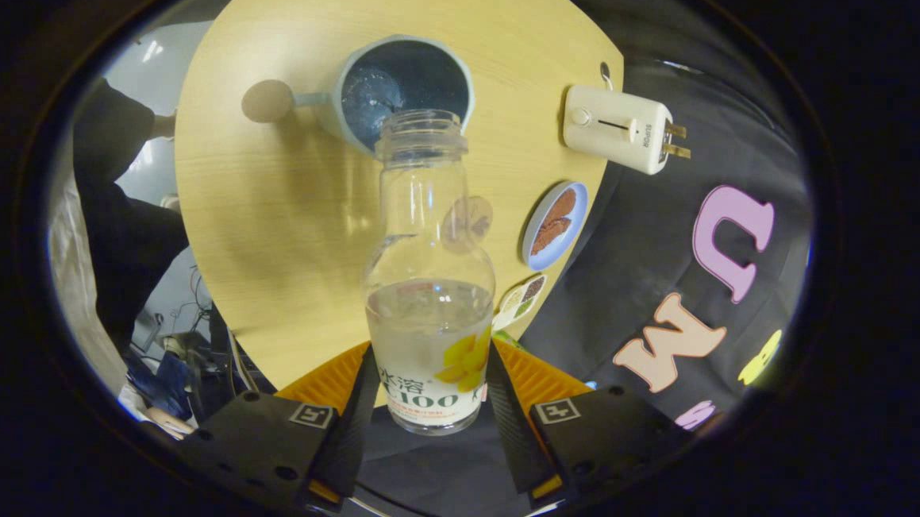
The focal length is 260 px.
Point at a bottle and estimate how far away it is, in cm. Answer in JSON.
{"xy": [431, 283], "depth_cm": 9.6}
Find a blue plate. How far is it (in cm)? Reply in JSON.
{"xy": [536, 261], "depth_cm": 49.0}
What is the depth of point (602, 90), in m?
0.273
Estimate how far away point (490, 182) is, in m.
0.337
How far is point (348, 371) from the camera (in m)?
0.104
